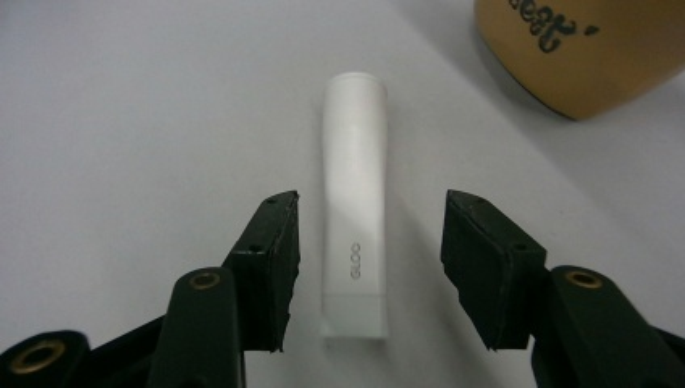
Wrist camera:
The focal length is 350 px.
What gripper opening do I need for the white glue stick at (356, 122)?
0.020 metres

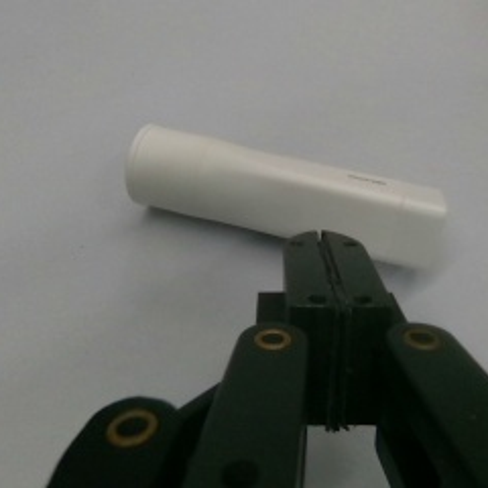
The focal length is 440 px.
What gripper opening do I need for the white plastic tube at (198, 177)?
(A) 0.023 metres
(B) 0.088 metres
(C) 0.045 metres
(A) 0.023 metres

